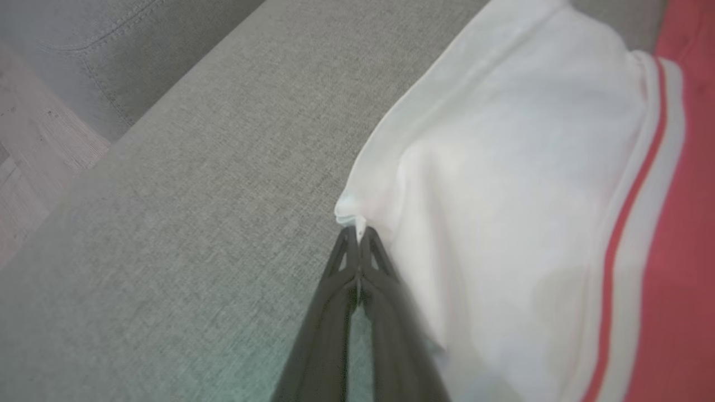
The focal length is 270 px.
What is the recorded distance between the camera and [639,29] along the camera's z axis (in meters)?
0.122

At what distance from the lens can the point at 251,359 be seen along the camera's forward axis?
0.100 metres

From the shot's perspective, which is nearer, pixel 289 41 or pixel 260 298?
pixel 260 298

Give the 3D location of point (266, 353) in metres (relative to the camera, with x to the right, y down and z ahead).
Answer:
(-0.034, 0.052, 0.100)

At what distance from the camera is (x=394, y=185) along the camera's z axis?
10.6cm

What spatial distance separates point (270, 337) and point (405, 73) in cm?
12.9

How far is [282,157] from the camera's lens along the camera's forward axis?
0.124 m

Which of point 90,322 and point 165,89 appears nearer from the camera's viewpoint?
point 90,322

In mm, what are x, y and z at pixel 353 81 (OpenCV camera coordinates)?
(-2, -64, 132)

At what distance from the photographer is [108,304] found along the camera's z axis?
115 mm

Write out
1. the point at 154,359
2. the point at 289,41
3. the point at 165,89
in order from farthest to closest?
1. the point at 165,89
2. the point at 289,41
3. the point at 154,359

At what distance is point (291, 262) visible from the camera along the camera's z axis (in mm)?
108

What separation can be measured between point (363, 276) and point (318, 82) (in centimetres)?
10.4

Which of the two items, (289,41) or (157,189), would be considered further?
(289,41)

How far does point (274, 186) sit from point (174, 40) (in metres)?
0.255

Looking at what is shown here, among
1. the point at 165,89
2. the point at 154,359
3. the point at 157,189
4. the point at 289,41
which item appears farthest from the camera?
the point at 165,89

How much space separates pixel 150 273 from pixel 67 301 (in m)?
0.047

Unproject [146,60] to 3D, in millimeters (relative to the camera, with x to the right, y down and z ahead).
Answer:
(-203, -147, 253)

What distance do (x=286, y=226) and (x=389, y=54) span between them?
9.8 cm

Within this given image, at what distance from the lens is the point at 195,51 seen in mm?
275

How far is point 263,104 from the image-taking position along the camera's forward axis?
0.137m

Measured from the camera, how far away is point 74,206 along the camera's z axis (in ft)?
0.466

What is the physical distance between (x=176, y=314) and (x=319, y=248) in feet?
0.213
